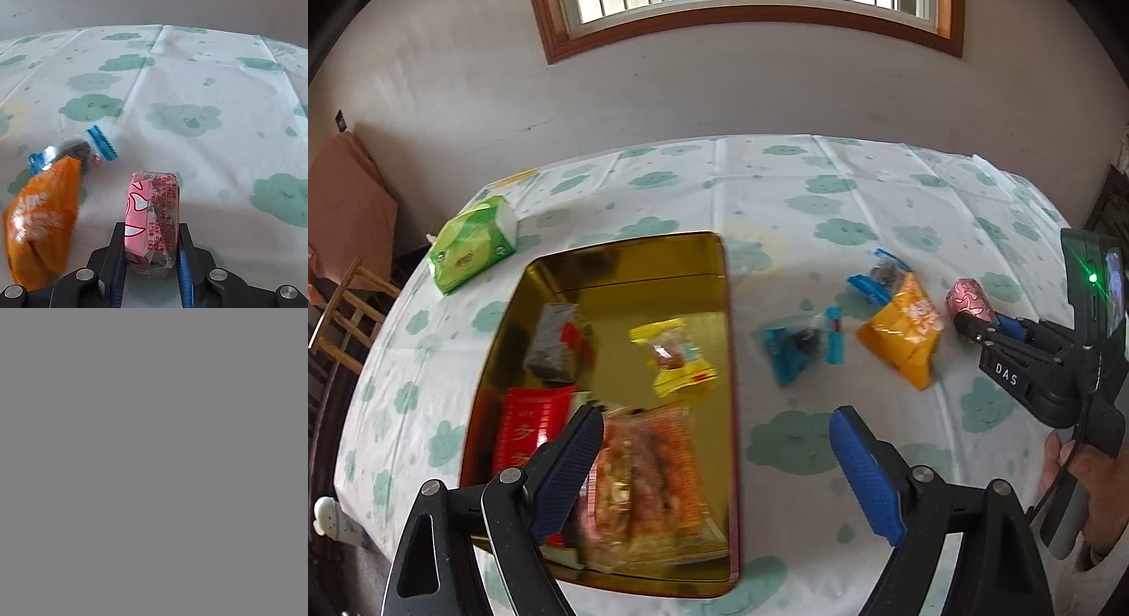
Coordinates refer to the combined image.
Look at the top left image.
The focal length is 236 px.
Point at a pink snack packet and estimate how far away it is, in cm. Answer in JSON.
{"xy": [151, 216], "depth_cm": 10.4}
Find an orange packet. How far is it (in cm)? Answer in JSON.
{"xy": [41, 216], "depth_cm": 10.5}
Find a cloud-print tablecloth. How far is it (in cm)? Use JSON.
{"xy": [264, 123], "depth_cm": 19.5}
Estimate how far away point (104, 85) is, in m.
0.247
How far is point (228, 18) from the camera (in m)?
0.838
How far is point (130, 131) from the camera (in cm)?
19.3
